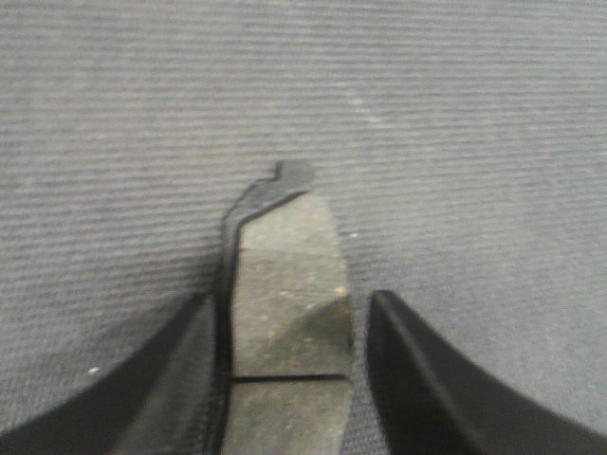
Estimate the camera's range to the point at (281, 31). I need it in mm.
140
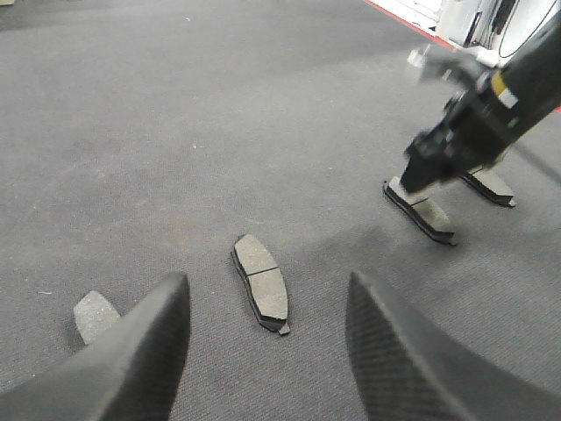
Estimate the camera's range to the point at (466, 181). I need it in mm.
566
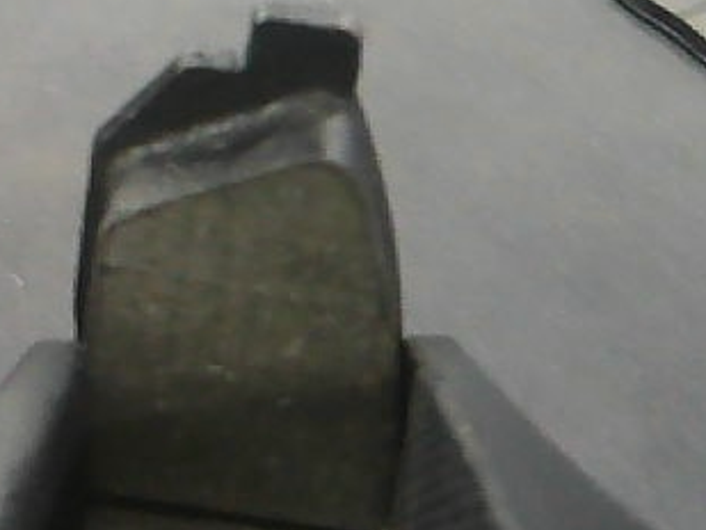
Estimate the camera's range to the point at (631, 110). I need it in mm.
555
